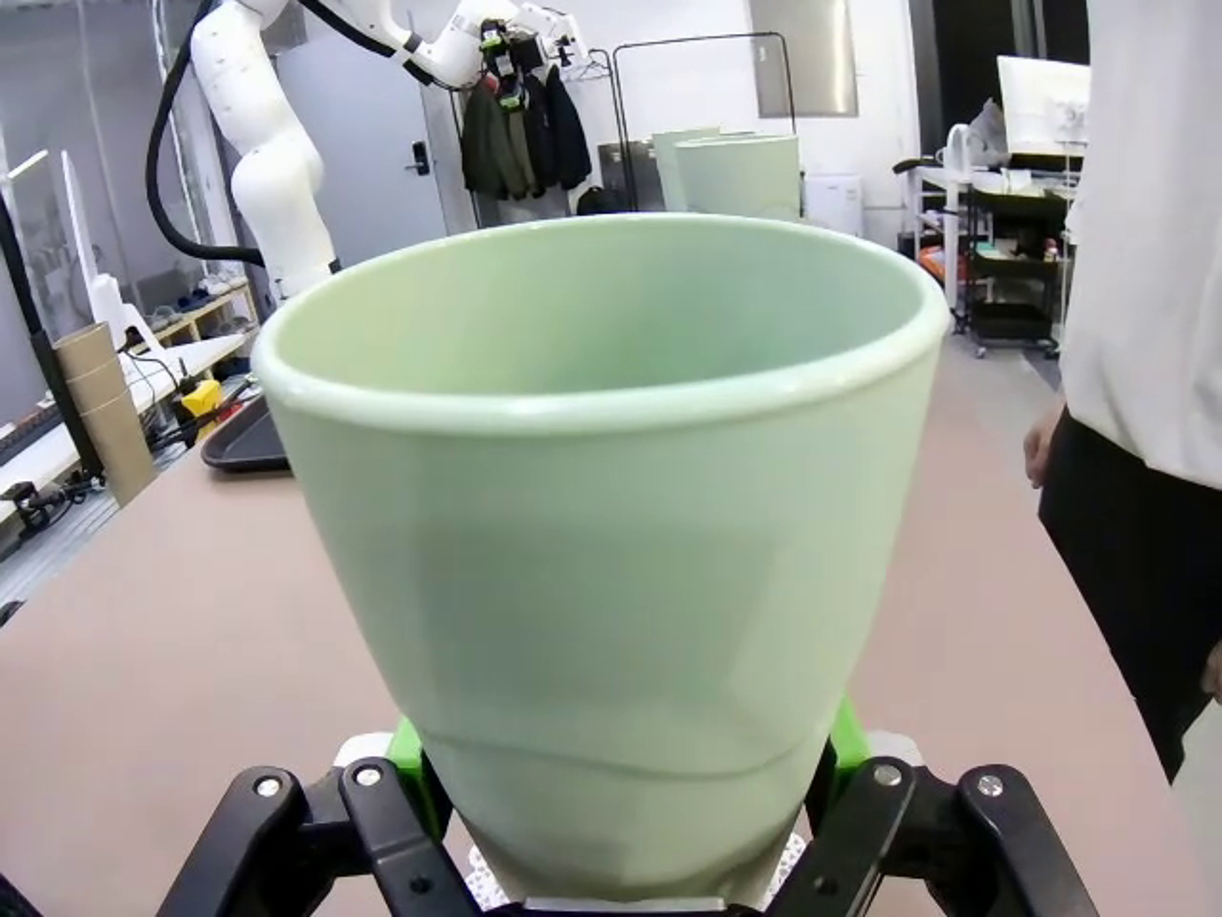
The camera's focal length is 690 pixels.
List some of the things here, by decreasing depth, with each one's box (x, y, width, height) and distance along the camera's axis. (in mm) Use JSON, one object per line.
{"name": "dark jacket", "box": [462, 80, 65, 119], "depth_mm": 3867}
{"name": "dark jacket", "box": [546, 67, 46, 124], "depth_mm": 3750}
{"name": "dark jacket", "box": [523, 75, 36, 114], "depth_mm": 3714}
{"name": "dark jacket", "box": [506, 111, 38, 86], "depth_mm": 3691}
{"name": "clear plastic bag", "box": [970, 99, 40, 69], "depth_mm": 2874}
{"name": "white monitor", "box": [999, 57, 91, 100], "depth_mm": 2128}
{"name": "white monitor", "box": [61, 151, 103, 202], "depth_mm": 925}
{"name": "yellow tool", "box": [181, 380, 42, 61], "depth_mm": 912}
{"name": "white desk", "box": [0, 334, 248, 189], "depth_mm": 871}
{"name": "brown cardboard tube", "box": [55, 325, 102, 181], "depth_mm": 665}
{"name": "black tray", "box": [202, 397, 88, 77], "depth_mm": 498}

